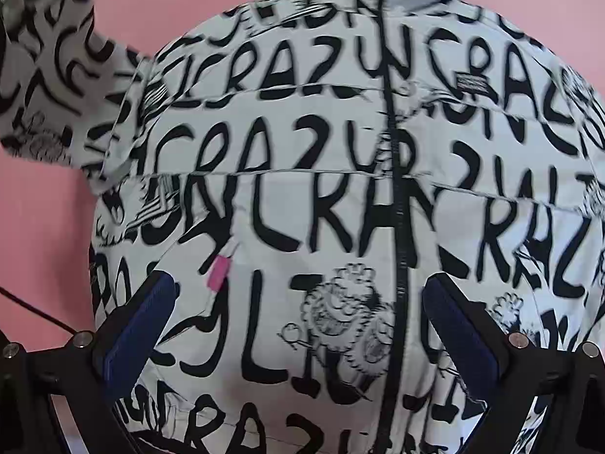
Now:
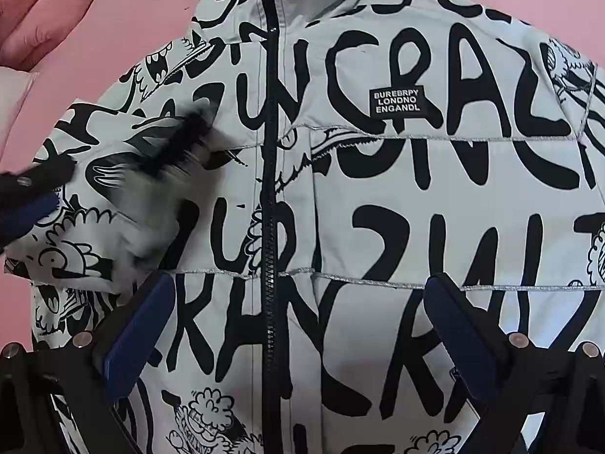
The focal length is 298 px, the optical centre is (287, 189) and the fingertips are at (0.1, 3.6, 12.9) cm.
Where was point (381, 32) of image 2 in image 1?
[461, 35]
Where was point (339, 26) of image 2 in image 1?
[431, 22]
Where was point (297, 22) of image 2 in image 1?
[399, 10]
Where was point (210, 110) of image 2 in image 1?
[331, 56]
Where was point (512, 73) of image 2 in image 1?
[541, 82]
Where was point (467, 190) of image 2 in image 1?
[514, 145]
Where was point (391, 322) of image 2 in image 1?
[476, 215]
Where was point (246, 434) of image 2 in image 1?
[382, 303]
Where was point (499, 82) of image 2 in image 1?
[533, 85]
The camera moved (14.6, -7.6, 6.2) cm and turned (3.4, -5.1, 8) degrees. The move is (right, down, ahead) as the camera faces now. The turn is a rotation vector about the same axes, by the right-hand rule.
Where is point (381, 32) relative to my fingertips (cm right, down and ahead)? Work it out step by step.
Same point in image 1: (461, 35)
Lens distortion: too large to triangulate
Estimated depth ≈ 24.6 cm
Right of the camera ≈ 8.9 cm
Down from the camera ≈ -15.0 cm
Offset = (right, down, depth) - fingertips = (8.9, -15.0, 24.6) - (0.1, 3.6, 12.9) = (8.8, -18.6, 11.7) cm
Would closing now pinch that exact spot? no
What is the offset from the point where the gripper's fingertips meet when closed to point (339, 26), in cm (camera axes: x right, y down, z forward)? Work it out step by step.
Same point in image 1: (431, 22)
Lens distortion: too large to triangulate
Estimated depth ≈ 26.6 cm
Right of the camera ≈ 5.2 cm
Down from the camera ≈ -16.5 cm
Offset = (right, down, depth) - fingertips = (5.2, -16.5, 26.6) - (0.1, 3.6, 12.9) = (5.1, -20.1, 13.7) cm
Would closing now pinch that exact spot? no
